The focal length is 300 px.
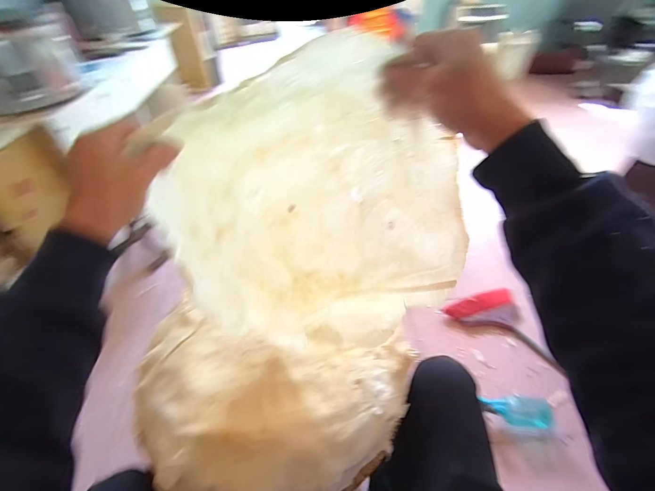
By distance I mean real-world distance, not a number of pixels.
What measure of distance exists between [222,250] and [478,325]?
3.321 ft

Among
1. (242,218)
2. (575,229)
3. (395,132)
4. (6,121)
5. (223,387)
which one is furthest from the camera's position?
(6,121)

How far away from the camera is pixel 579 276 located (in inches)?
8.83

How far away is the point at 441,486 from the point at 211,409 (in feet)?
1.156

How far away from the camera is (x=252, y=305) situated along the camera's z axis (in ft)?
1.554

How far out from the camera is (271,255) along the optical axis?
0.417 metres

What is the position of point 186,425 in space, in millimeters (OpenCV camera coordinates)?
(-198, 251, 419)

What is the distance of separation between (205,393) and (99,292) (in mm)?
241

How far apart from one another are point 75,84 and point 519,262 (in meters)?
1.695

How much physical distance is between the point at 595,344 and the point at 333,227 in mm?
264

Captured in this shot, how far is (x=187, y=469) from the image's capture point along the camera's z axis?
1.284 feet

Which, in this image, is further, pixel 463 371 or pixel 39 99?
pixel 39 99

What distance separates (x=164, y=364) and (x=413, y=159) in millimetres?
487

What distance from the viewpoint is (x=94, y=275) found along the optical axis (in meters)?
0.271

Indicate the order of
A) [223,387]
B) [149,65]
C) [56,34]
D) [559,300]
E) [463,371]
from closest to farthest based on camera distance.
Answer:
[559,300] < [223,387] < [463,371] < [56,34] < [149,65]

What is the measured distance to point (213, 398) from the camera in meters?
0.440

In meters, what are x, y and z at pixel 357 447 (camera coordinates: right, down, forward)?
(0.042, 0.282, 0.418)

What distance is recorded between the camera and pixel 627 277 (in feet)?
0.669

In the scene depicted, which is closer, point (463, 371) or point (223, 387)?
point (223, 387)

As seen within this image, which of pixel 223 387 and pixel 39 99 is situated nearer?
pixel 223 387

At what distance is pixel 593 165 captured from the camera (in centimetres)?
101.9

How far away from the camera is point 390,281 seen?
15.62 inches

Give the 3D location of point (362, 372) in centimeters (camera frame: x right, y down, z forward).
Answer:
(5.7, 20.4, 48.1)
